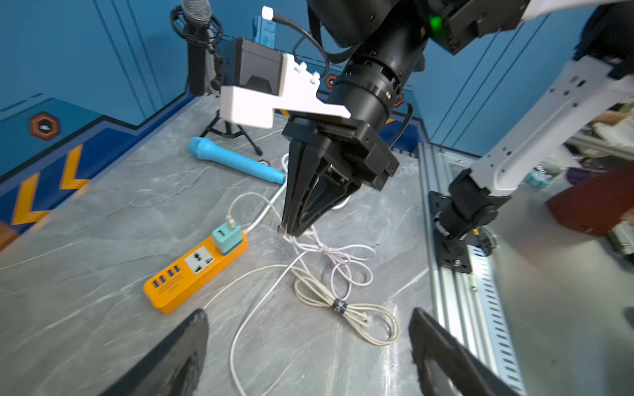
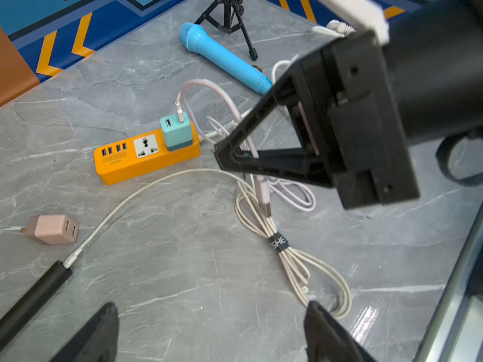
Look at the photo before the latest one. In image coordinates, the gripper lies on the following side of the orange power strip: right.
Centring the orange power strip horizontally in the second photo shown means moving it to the right.
